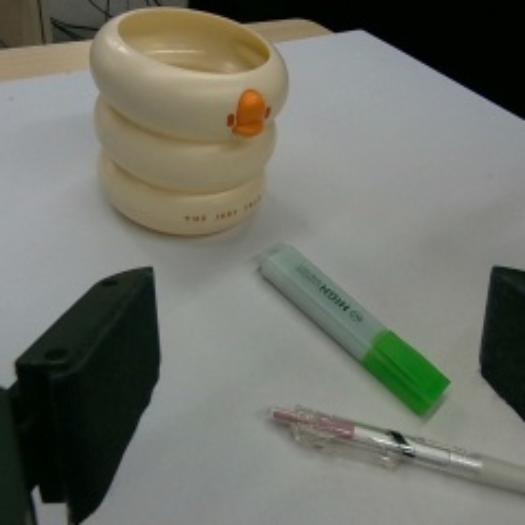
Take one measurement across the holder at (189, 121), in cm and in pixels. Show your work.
True size ~ 9.4 cm
Opposite edges: (95, 121), (274, 121)
Apparent size = 274 - 95 = 179 px
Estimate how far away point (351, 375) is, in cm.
24.1
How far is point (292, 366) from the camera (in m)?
0.237
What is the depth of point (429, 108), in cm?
50.0
